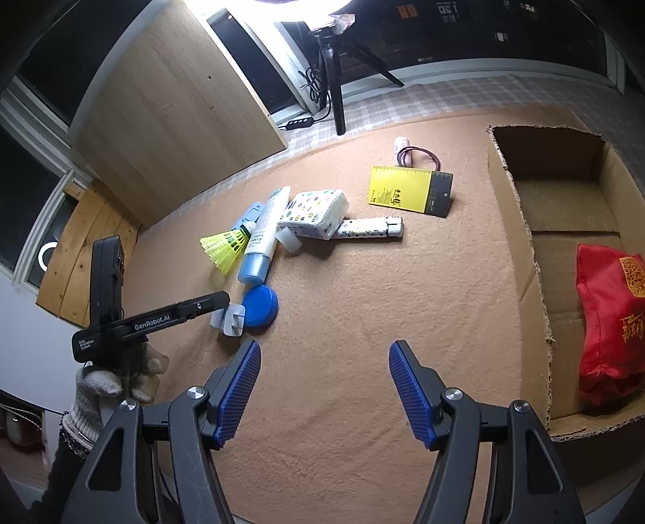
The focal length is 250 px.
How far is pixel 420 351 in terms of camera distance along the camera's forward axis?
188 mm

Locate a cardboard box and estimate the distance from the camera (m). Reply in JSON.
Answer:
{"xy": [524, 226], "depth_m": 0.125}

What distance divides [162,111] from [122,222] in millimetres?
475

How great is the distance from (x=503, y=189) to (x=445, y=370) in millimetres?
162

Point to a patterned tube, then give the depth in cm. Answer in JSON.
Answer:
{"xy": [369, 228], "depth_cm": 24.7}

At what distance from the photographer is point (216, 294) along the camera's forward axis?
9.70 inches

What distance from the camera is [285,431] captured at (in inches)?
8.19

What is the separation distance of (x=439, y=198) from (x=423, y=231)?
0.133 feet

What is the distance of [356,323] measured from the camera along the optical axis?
0.224 meters

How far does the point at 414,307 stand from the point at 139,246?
31.66 inches

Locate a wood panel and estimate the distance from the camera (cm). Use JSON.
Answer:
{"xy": [169, 109], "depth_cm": 34.0}

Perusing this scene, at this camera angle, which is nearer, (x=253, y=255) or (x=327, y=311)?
(x=327, y=311)

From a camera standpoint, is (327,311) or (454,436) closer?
(454,436)

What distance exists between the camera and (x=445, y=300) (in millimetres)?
195

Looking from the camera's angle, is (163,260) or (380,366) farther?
(163,260)

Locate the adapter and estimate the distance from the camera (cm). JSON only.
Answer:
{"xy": [232, 321], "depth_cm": 25.6}

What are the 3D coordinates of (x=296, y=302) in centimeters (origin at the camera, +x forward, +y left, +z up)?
(26.4, 2.9, -2.4)

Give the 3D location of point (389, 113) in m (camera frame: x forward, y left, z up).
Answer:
(0.343, -0.112, 0.283)

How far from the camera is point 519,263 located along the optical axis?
15.2 centimetres

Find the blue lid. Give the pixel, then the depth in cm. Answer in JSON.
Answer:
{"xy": [261, 304], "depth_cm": 26.8}

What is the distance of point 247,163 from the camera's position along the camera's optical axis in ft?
1.494

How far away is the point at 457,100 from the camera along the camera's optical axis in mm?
289

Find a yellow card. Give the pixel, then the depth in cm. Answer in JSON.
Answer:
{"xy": [407, 190], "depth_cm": 24.6}
